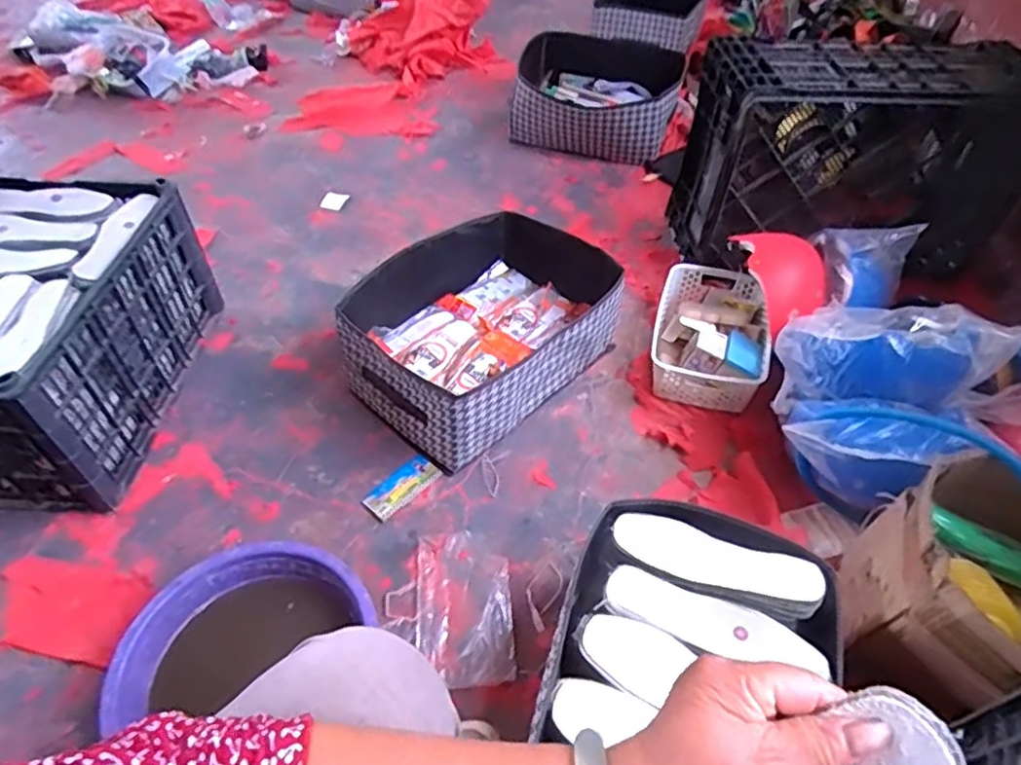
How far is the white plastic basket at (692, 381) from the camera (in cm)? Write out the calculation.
Edges: (710, 266), (710, 409)
Actual size ≈ 26.4 cm
Size in the image = 409 - 266 = 143 px
Focal length ≈ 640 px
Depth = focal length * actual size / size in the image = 640 * 26.4 / 143 = 118.2 cm
